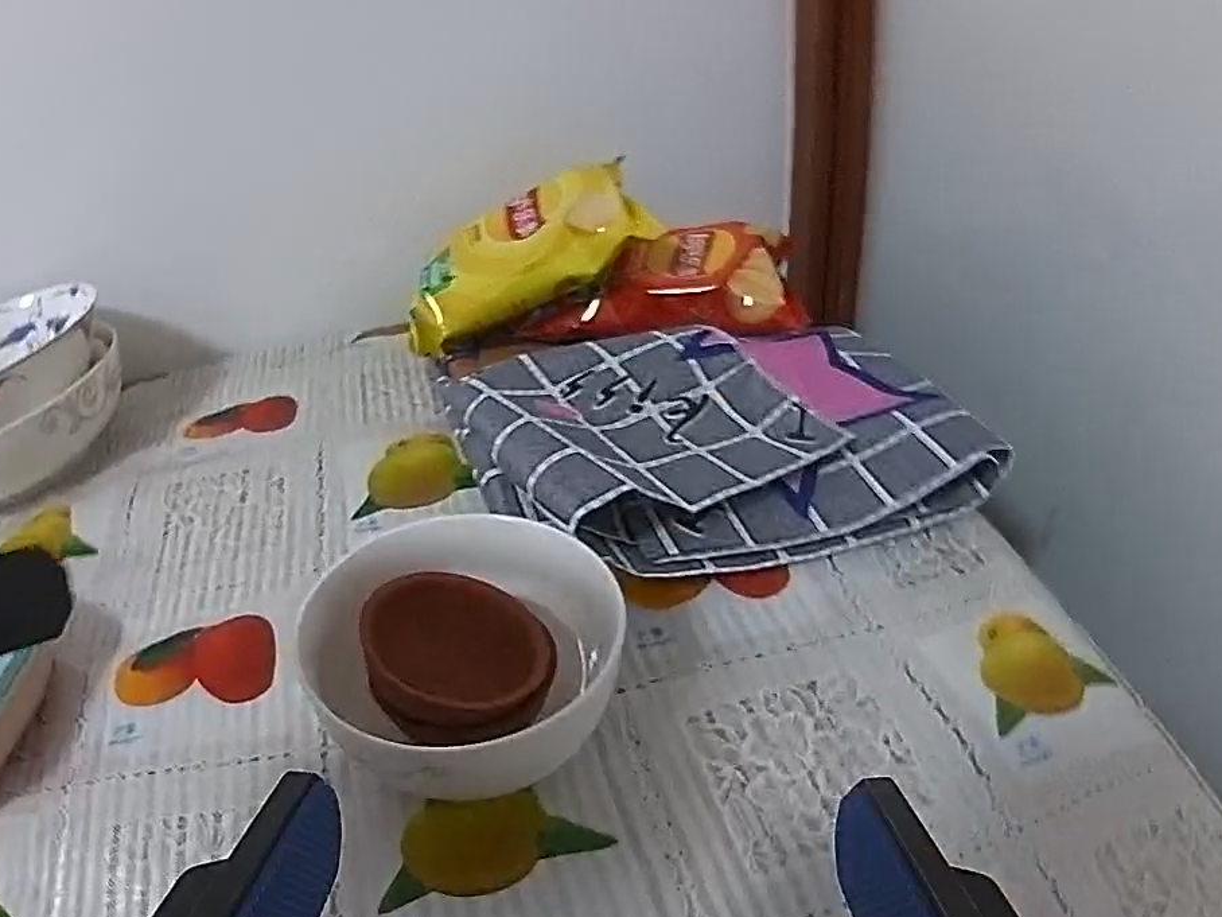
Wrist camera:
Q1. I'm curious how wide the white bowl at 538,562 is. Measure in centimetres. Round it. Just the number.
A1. 12

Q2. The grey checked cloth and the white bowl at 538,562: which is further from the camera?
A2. grey checked cloth

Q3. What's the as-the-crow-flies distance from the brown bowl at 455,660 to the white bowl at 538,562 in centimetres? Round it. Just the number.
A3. 6

